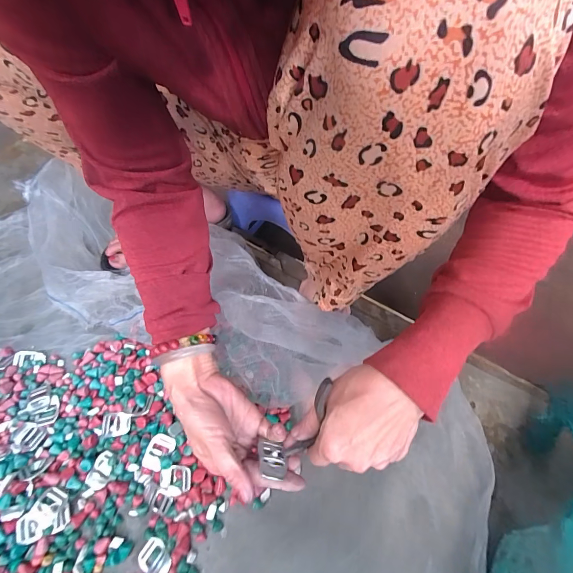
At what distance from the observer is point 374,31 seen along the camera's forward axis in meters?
0.11

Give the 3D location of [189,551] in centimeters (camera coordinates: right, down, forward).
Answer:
(-10.9, 29.6, 38.2)

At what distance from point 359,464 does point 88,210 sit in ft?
1.96

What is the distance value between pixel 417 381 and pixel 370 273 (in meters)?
0.09

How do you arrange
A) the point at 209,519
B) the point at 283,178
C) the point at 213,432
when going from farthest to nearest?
the point at 209,519 > the point at 213,432 > the point at 283,178

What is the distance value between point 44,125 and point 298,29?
0.36m

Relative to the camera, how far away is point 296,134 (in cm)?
16.5

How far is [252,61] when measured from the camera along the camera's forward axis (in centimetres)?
22.2

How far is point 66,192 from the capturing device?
0.61 meters

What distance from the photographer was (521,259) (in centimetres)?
25.3

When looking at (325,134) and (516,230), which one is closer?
(325,134)

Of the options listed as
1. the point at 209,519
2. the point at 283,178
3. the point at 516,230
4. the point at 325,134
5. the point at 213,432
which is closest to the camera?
the point at 325,134

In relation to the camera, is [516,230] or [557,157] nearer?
[557,157]

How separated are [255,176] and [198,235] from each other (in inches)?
5.66

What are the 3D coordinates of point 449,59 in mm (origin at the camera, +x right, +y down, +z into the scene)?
(52, -72, 105)

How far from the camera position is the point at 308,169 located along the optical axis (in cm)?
16.6

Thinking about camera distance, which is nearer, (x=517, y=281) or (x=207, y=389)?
(x=517, y=281)

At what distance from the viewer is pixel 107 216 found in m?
0.61

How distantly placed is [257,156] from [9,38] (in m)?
0.25

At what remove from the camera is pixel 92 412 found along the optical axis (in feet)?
1.46

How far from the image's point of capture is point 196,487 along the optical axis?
1.333 feet

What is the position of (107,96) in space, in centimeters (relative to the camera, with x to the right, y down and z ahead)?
(-12.9, -13.7, 23.6)

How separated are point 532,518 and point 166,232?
492 mm
